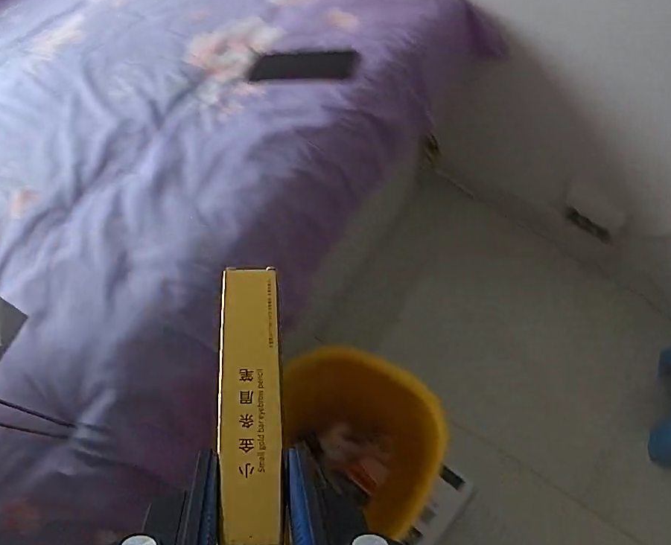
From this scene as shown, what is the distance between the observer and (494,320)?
0.95 m

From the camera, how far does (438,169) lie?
44.48 inches

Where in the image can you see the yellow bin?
[380,421]

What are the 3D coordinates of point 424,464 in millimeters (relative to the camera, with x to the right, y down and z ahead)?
(111, 220, 497)

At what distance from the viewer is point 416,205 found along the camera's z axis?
1112 millimetres

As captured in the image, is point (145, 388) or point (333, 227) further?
point (333, 227)

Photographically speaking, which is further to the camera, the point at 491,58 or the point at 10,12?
the point at 10,12

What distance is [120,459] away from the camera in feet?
1.28

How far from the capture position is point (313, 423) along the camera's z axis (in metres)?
0.65

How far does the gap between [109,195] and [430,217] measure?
2.494 feet

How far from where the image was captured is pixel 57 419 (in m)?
0.40

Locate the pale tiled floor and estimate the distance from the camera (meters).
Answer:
(558,488), 0.758 meters

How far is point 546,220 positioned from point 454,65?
1.578ft

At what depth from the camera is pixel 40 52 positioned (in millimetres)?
859

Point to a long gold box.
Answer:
(253, 488)

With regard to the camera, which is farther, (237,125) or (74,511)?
(237,125)

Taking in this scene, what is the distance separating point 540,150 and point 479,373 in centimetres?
49.2

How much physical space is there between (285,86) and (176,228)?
26.7 cm

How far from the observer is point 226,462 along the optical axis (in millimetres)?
101

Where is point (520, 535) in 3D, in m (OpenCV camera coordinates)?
(0.374, 0.473, 0.712)
